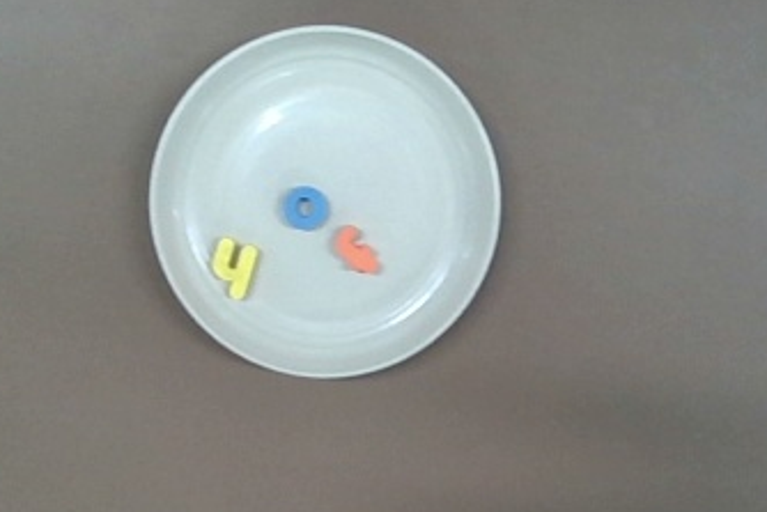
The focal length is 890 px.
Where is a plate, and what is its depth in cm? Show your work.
Location: (324, 148)
Edge pixels: (324, 26), (324, 377)
Apparent size = 377 - 26 = 351 px
True size ~ 20.0 cm
Depth = focal length * true size / apparent size = 890 * 20.0 / 351 = 50.7 cm
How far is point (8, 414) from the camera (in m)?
0.560
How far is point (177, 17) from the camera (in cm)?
50.5
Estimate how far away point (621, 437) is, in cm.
55.8
